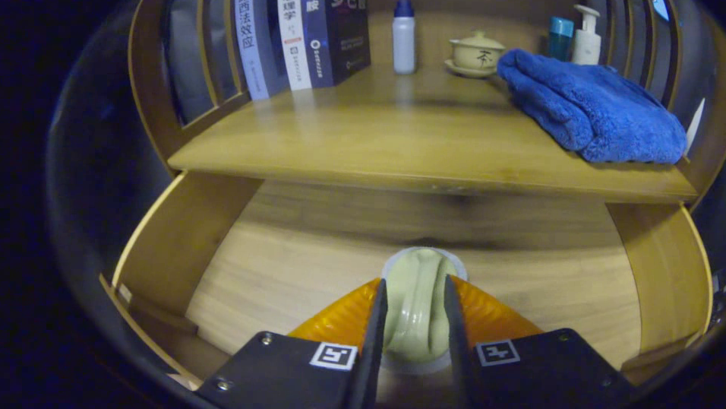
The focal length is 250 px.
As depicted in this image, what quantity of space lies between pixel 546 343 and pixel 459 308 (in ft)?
0.158

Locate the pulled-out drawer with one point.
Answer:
(175, 246)

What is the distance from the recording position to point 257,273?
23.9cm

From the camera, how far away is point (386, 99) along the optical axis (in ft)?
0.766

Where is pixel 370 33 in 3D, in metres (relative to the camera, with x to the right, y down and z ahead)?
(-0.008, -0.337, 0.334)

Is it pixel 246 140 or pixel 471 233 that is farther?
pixel 471 233

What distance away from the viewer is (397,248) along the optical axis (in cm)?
23.7

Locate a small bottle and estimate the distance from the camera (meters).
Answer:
(404, 35), 0.254 meters

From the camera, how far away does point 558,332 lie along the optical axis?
5.7 cm

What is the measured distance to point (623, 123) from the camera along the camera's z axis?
0.287 ft

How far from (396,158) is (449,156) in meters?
0.034

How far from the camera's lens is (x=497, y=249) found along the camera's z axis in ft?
0.695

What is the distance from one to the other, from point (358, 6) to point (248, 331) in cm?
49.2

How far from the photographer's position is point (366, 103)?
9.03 inches

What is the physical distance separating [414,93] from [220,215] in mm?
275

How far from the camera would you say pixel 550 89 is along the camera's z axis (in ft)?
0.438

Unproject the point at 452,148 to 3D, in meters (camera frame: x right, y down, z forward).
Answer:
(0.058, -0.042, 0.153)

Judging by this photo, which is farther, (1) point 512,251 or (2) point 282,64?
(2) point 282,64

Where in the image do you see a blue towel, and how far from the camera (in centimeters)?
(589, 106), 9.9 centimeters

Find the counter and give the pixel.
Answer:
[411,140]

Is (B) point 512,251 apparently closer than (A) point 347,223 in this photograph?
Yes

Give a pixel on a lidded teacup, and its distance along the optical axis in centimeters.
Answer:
(477, 52), 23.4 centimeters
